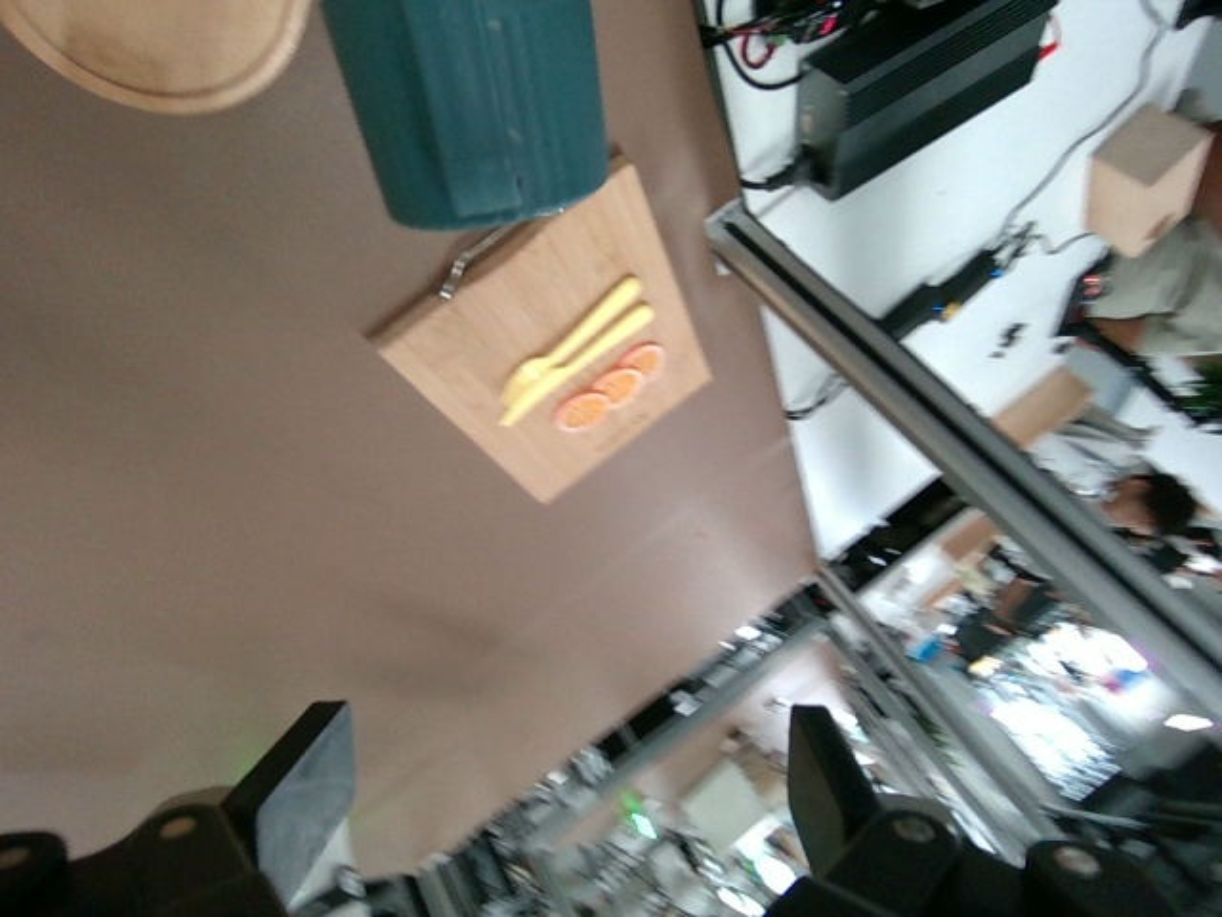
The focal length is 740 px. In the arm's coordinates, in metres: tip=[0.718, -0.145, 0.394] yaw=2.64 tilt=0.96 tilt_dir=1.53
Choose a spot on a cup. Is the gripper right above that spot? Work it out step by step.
Cup: at (480, 98)
Going straight down, the gripper lands at: (172, 77)
Offset right in the image ≈ 0.056 m
Offset up in the image ≈ 0.077 m (measured in the arm's xy plane; from this camera angle, the point appears below the landing spot)
Image right, in the arm's axes = (cos(yaw), sin(yaw)) = (cos(2.64), sin(2.64)) = (-0.877, 0.481)
Image up, in the arm's axes = (-sin(yaw), cos(yaw)) = (-0.481, -0.877)
Move = offset right × image right + offset up × image up = 0.056 × (-0.877, 0.481) + 0.077 × (-0.481, -0.877) = (-0.086, -0.041) m
New position = tip + move = (0.718, -0.145) + (-0.086, -0.041) = (0.632, -0.186) m
Length of the move = √((-0.086)² + (-0.041)²) = 0.095 m
Lined up (within 0.02 m)? 0.095 ≥ 0.02, so no
